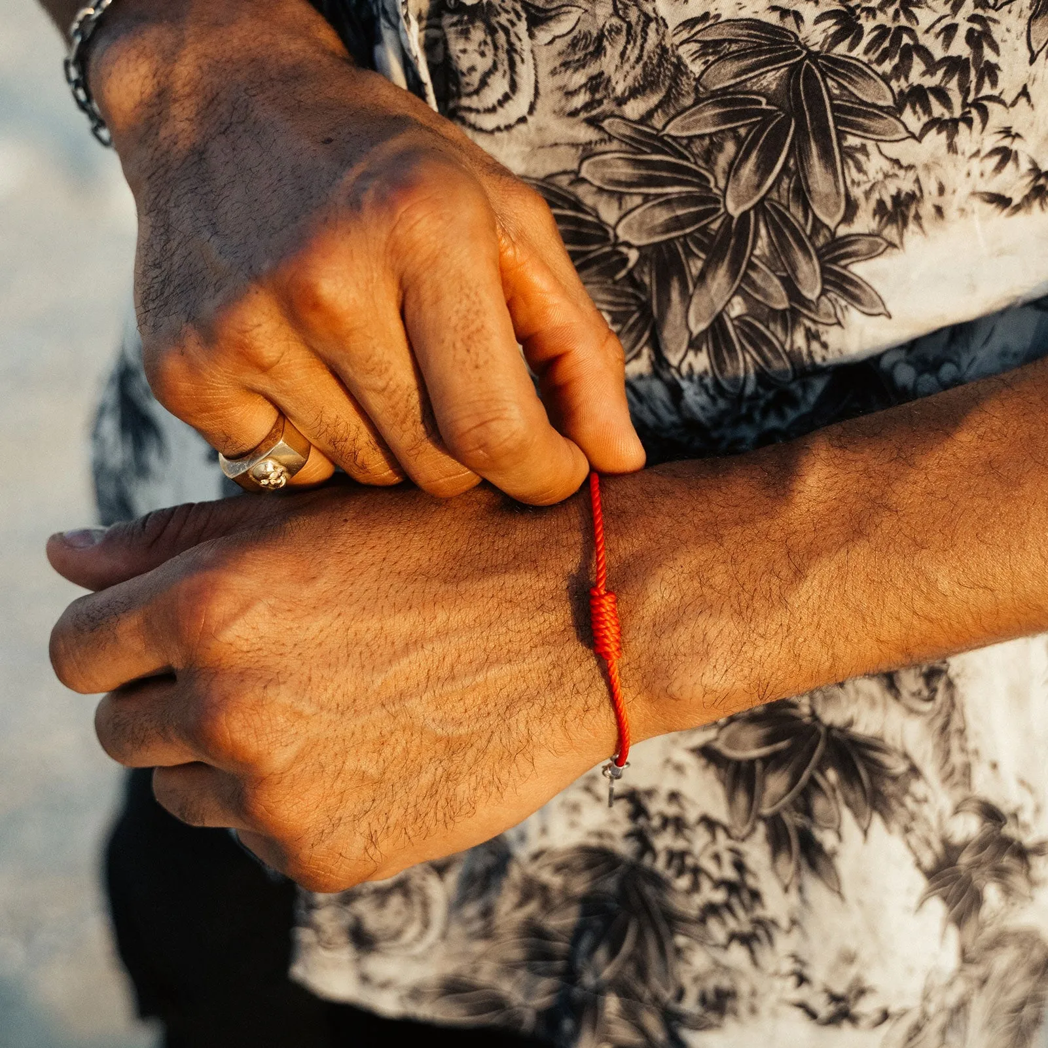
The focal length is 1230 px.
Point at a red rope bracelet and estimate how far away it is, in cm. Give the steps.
Location: (606, 635)
Edges: (593, 475), (612, 802)
Apparent size = √((612 − 593)² + (802 − 475)²) = 328 px
Physical size ≈ 7.1 cm
Depth = focal length × physical size ÷ apparent size = 1230 × 7.1 ÷ 328 = 26.6 cm
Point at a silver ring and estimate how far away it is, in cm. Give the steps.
Location: (270, 459)
Edges: (230, 479), (305, 438)
Apparent size = √((305 − 230)² + (479 − 438)²) = 85 px
Physical size ≈ 2.0 cm
Depth = focal length × physical size ÷ apparent size = 1230 × 2.0 ÷ 85 = 28.9 cm
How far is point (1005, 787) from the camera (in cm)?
29.8
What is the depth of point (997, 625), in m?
0.267
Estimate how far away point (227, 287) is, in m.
0.259
